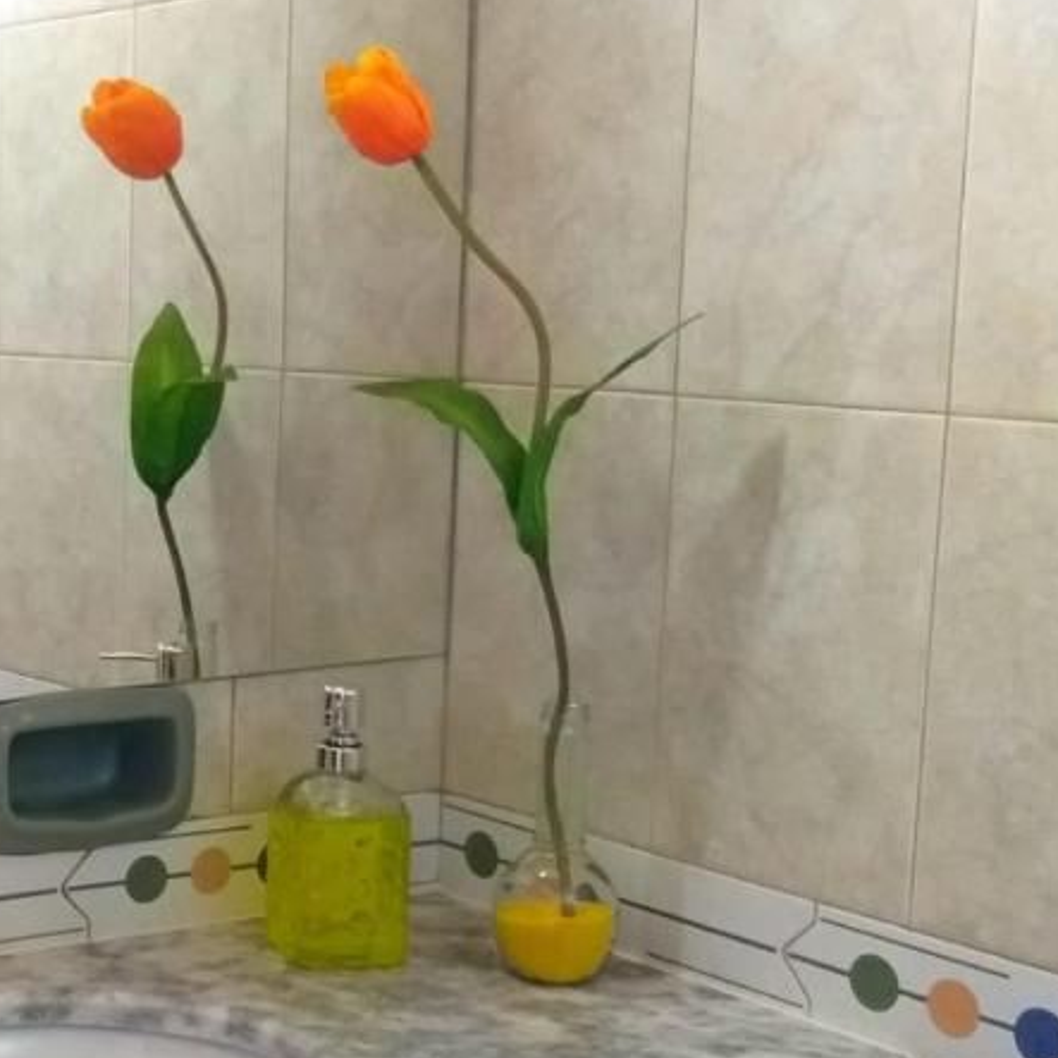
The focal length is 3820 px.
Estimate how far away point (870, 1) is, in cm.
217.9
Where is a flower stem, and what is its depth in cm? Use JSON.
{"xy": [538, 560], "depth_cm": 232.8}
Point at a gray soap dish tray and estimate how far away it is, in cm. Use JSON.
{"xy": [80, 770], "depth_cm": 240.0}
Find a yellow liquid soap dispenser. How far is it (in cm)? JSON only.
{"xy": [340, 858], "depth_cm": 234.3}
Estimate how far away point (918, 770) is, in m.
2.19
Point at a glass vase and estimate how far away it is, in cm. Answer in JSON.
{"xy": [557, 872], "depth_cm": 233.4}
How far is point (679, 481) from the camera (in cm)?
232.7
